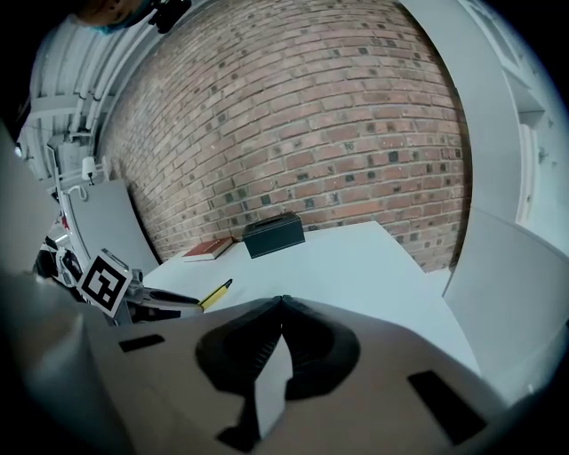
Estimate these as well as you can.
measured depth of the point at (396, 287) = 7.5in
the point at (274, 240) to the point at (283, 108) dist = 19.1in
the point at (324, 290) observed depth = 9.8in
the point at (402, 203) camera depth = 16.8in
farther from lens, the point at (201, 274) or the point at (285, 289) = the point at (201, 274)
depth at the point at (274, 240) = 17.4in
